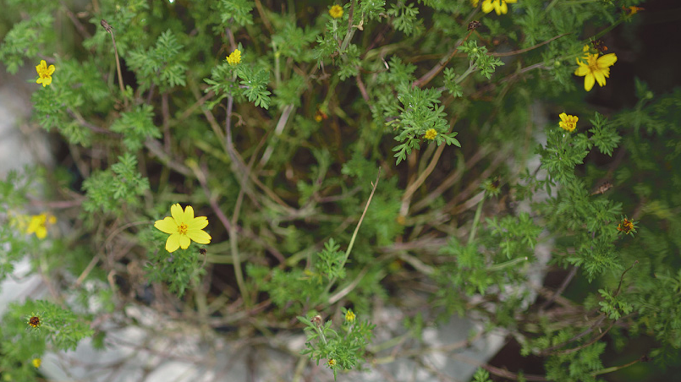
How wide is the yellow flower at (183, 228), for grasping purposes? No need to be exact.
=> 1 in
Estimate the real-world distance between the yellow flower at (183, 228) and the white stone planter at (214, 368). No need to be exact.
=> 6 in
What depth would a depth sensor at the camera report for the yellow flower at (183, 228)? No need to be exact.
=> 19 in
